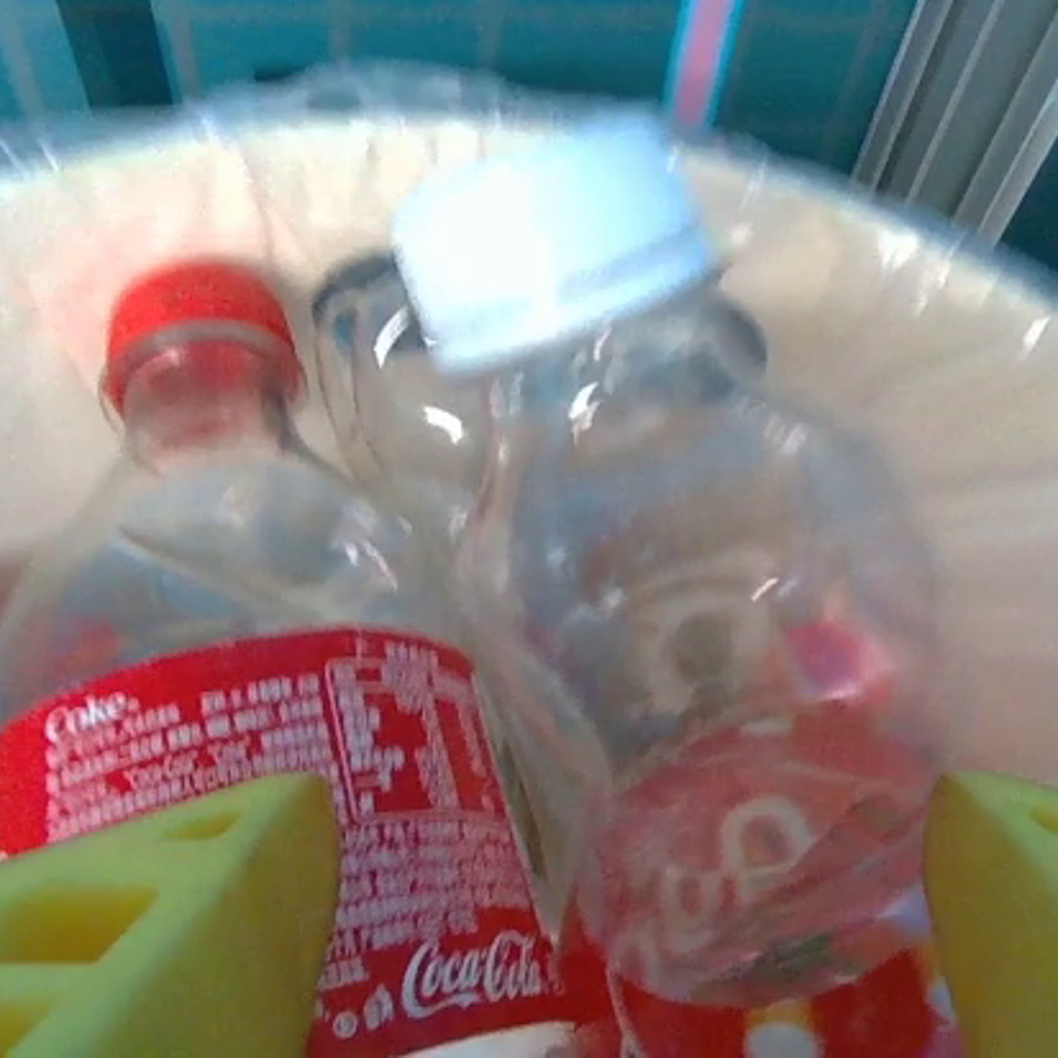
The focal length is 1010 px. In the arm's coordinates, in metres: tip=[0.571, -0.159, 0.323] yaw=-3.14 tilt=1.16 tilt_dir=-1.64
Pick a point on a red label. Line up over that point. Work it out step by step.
Red label: pixel (439, 954)
Going straight down, the gripper lands at: (611, 870)
Error right in the picture: about -0.017 m
Error up in the picture: about -0.009 m
Picture right, in the arm's axes = (cos(yaw), sin(yaw)) = (cos(-3.14), sin(-3.14)) = (-1.000, -0.002)
Picture up, in the arm's axes = (-sin(yaw), cos(yaw)) = (0.002, -1.000)
Move = error right * picture right + error up * picture up = -0.017 * (-1.000, -0.002) + (-0.009) * (0.002, -1.000) = (0.017, 0.009) m
New position = tip + move = (0.571, -0.159) + (0.017, 0.009) = (0.588, -0.150) m
Distance to move = sqrt(0.017^2 + 0.009^2) = 0.019 m
Lined up to begin with (within 0.02 m)? 0.019 < 0.02, so yes
